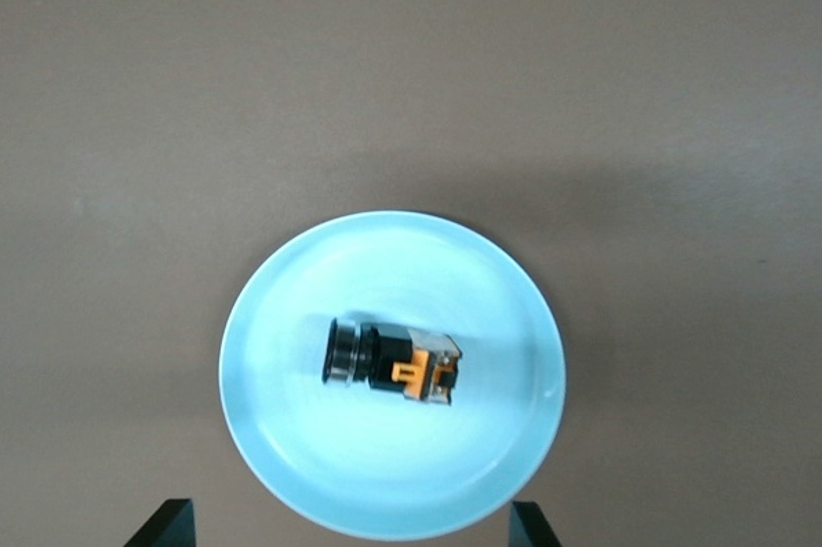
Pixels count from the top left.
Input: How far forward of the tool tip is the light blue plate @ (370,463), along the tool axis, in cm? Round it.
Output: 15 centimeters
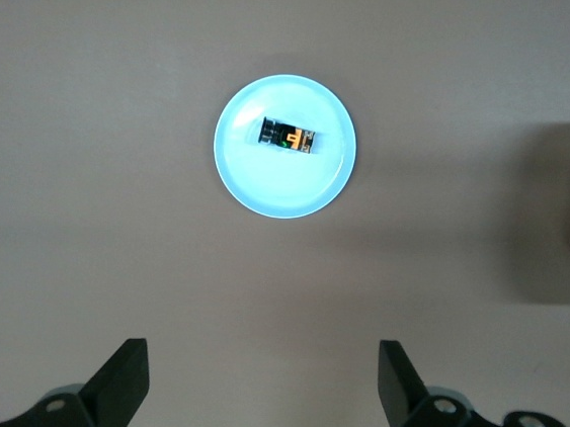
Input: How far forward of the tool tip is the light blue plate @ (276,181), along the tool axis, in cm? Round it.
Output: 38 centimeters
